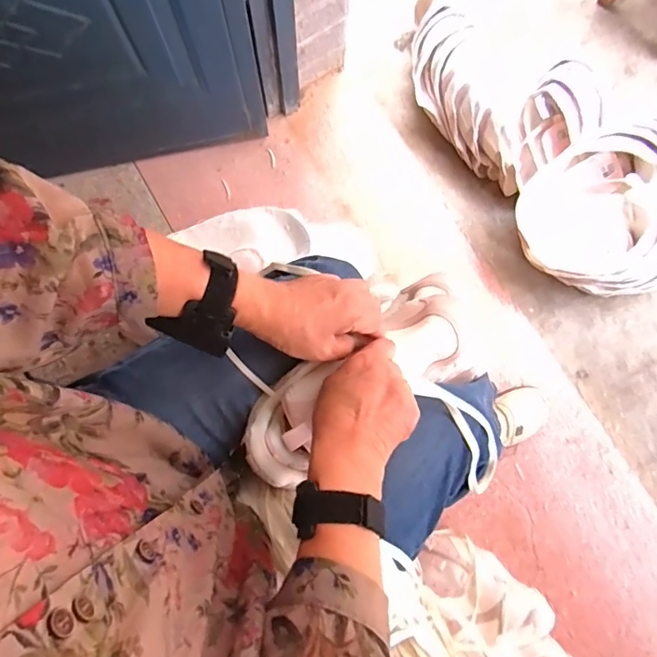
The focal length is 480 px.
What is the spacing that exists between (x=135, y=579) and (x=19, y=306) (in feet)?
0.527

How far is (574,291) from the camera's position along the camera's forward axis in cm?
98.5

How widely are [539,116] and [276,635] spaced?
99.4 cm

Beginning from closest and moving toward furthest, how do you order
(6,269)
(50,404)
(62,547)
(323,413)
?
(62,547) < (6,269) < (50,404) < (323,413)

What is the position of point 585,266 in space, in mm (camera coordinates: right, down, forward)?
(437, -106, 834)

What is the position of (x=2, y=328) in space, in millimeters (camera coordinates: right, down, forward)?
(-182, 0, 263)

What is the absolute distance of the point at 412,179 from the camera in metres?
1.004

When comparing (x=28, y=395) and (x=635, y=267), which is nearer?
(x=28, y=395)

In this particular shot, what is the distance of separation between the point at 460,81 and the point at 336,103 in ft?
0.865

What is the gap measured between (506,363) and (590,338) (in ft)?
0.589

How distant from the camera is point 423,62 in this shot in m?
0.971

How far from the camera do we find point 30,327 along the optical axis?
27.1 cm

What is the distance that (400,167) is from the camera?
100.8 cm

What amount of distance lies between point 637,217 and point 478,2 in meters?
0.551

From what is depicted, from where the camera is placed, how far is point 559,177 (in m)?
0.891

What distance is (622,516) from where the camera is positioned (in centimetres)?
88.8

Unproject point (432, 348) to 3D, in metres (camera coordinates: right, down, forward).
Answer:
(0.095, 0.019, 0.450)

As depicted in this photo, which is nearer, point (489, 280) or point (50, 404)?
point (50, 404)

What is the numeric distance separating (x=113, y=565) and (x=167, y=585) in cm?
3.3

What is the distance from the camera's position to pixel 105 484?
0.285 metres

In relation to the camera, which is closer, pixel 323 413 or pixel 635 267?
pixel 323 413

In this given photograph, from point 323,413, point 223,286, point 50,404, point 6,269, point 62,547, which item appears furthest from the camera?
point 323,413

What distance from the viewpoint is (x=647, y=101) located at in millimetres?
1126
